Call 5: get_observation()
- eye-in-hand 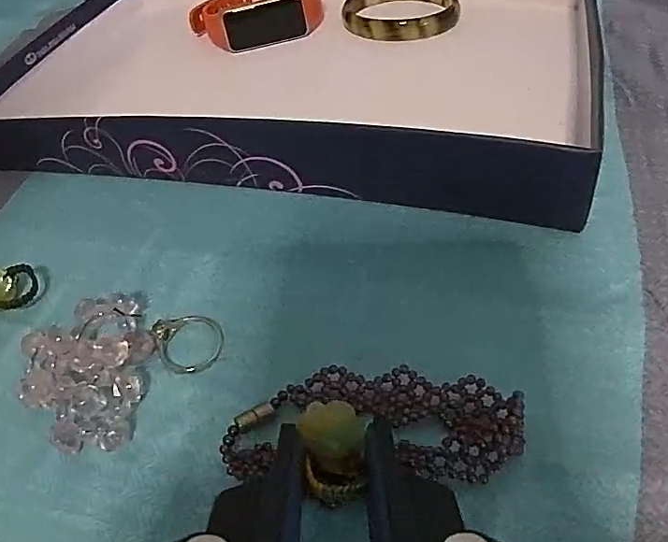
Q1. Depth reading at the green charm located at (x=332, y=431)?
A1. 4.7 inches.

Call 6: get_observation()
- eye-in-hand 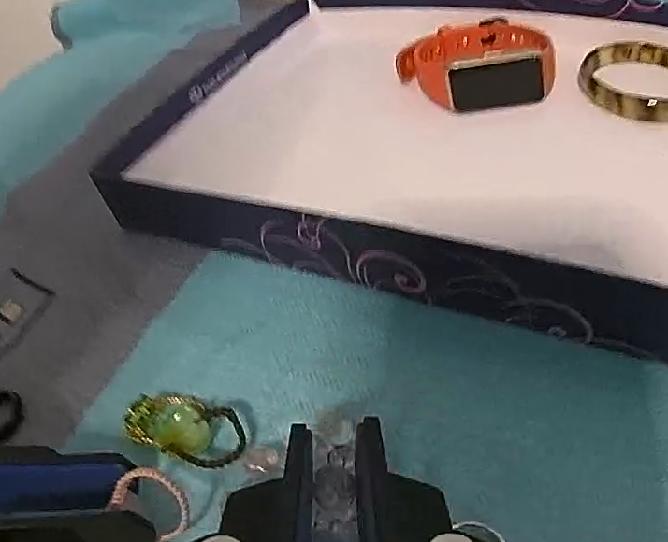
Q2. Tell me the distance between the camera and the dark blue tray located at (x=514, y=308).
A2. 6.0 inches.

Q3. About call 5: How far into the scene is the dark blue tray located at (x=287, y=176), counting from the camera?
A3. 7.6 inches.

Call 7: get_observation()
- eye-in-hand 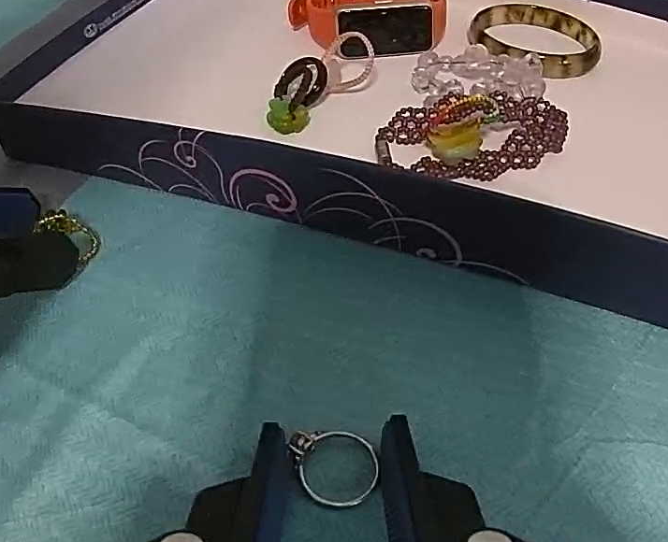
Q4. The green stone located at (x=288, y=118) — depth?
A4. 7.9 inches.

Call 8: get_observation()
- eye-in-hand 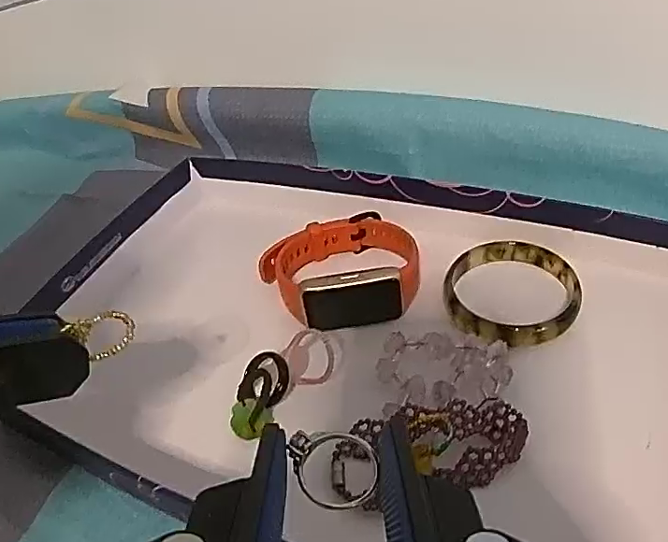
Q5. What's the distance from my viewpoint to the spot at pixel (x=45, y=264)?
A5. 12.7 inches.

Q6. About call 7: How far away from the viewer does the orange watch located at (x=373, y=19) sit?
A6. 8.9 inches.

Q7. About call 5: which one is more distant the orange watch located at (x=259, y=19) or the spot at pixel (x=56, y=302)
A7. The orange watch located at (x=259, y=19).

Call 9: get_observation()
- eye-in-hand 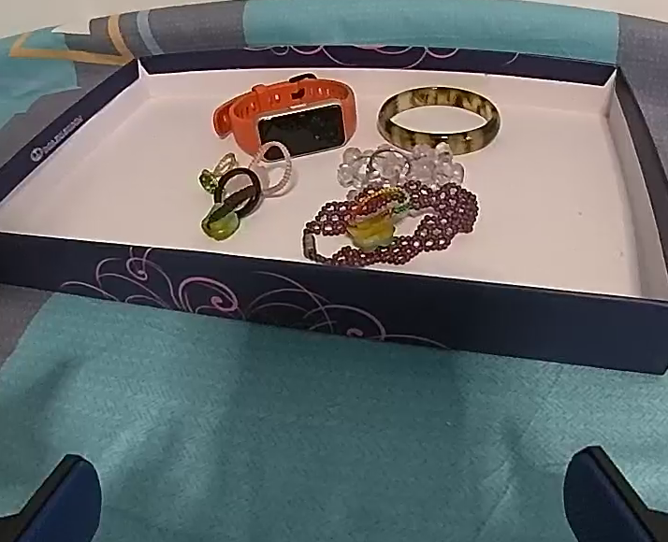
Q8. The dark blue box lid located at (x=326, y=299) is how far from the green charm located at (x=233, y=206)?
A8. 3.1 inches.

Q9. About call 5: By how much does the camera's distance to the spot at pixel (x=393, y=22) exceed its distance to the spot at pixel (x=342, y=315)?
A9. 3.8 inches.

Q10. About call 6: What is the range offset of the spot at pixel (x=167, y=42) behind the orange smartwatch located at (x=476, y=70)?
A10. 8.3 inches.

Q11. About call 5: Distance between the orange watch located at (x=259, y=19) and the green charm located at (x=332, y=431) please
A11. 8.8 inches.

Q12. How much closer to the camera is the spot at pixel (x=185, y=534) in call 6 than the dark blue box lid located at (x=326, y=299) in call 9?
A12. 1.6 inches.

